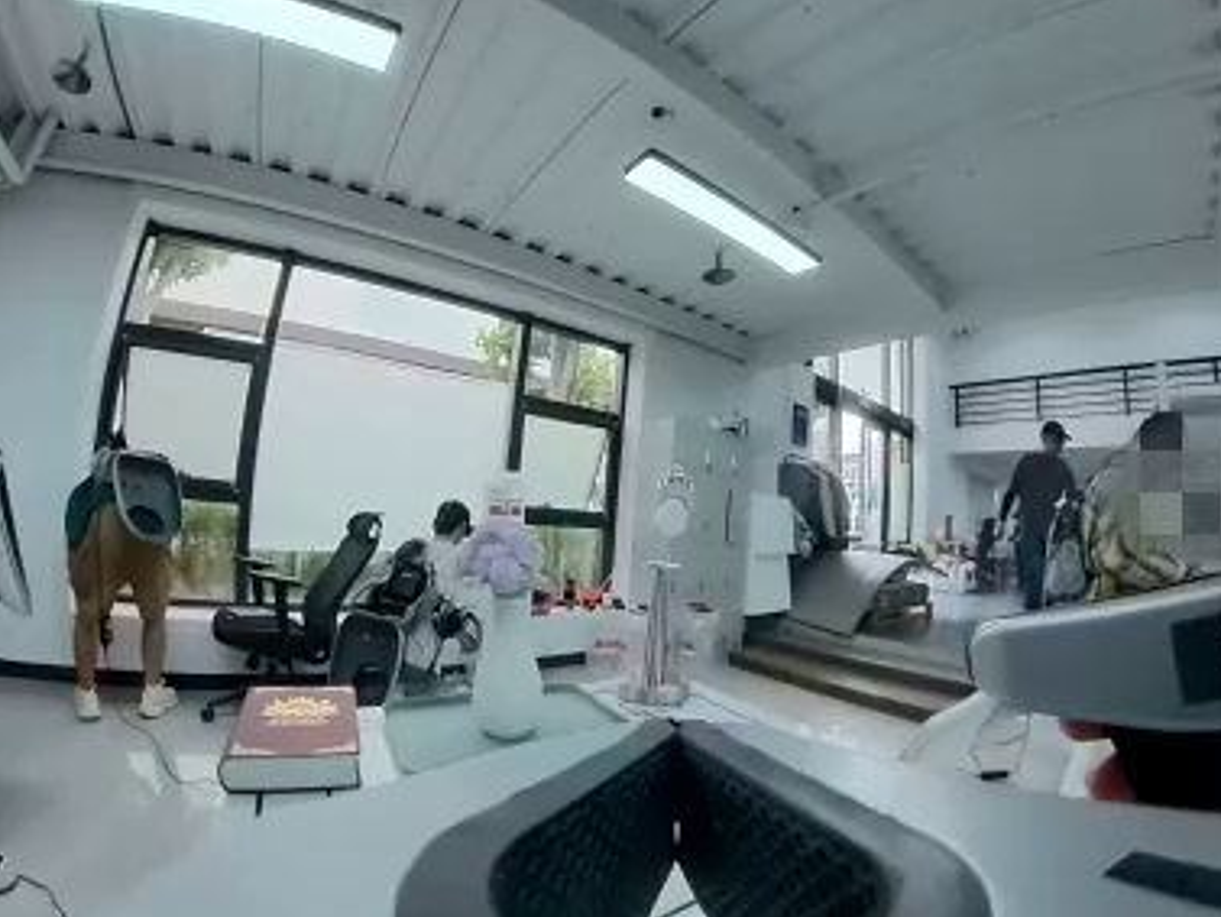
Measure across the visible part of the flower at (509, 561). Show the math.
Actual size ≈ 11.3 cm
Edges: (464, 539), (537, 575)
Apparent size = √((537 − 464)² + (575 − 539)²) = 81 px
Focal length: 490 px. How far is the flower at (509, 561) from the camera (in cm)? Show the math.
Depth = focal length × actual size / apparent size = 490 × 11.3 / 81 = 68.4 cm
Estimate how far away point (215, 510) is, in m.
2.159
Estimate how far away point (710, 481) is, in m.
3.669
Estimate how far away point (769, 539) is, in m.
4.031
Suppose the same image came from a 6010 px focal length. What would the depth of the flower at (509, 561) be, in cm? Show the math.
Depth = focal length × actual size / apparent size = 6010 × 11.3 / 81 = 838.4 cm
